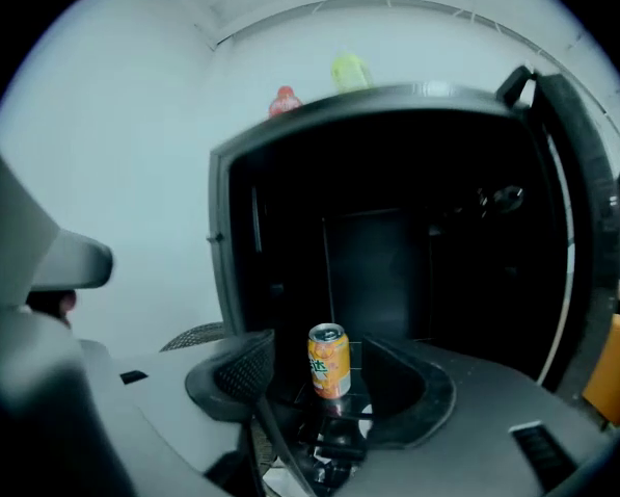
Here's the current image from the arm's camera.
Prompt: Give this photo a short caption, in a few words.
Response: Orange drink can before a dark, open compartment

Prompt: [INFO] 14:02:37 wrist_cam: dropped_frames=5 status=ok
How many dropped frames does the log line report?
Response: The log line reports 5 dropped frames.

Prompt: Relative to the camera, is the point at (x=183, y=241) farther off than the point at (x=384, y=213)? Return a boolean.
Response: True

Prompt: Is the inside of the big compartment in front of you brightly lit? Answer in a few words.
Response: No, it's dark.

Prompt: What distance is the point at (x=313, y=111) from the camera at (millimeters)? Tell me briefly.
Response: Around 112 mm.

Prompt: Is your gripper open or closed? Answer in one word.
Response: Open

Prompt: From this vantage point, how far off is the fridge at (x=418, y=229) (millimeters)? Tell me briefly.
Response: 352 mm from the camera.

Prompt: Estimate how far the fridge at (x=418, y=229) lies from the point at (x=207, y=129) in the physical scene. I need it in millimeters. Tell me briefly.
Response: 1018 mm

